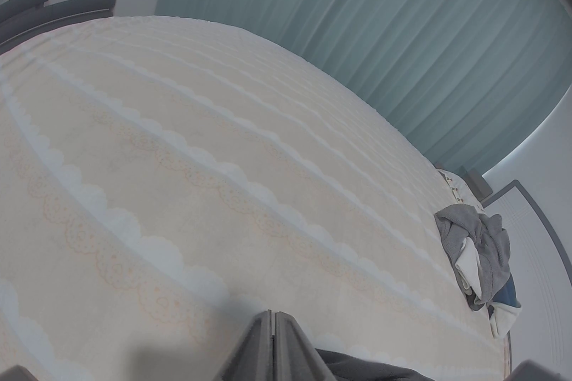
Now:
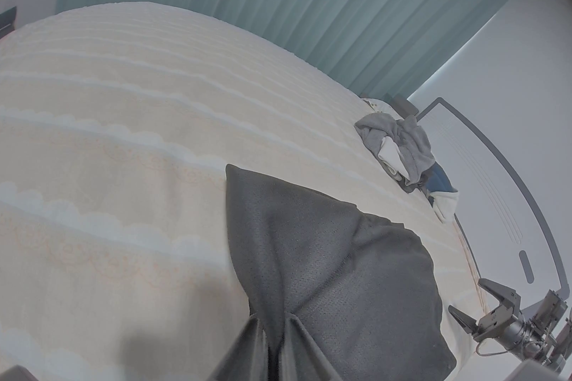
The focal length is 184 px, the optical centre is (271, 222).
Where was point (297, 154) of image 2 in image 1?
[372, 285]
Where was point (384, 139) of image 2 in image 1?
[465, 242]
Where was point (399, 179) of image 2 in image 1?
[469, 293]
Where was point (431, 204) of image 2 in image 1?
[489, 316]
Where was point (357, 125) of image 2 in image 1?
[437, 215]
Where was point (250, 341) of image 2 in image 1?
on the gripper
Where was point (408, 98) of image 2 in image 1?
[483, 175]
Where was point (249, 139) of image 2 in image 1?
[315, 262]
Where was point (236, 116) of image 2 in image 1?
[305, 214]
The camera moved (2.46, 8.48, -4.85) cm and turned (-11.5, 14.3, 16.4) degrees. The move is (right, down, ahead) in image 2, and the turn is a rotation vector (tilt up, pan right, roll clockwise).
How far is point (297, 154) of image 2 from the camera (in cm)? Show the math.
In image 1: (372, 285)
Lens distortion: too large to triangulate
Depth ~ 21.4 cm
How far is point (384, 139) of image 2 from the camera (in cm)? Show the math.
In image 1: (465, 242)
Lens distortion: too large to triangulate
Depth ~ 39.8 cm
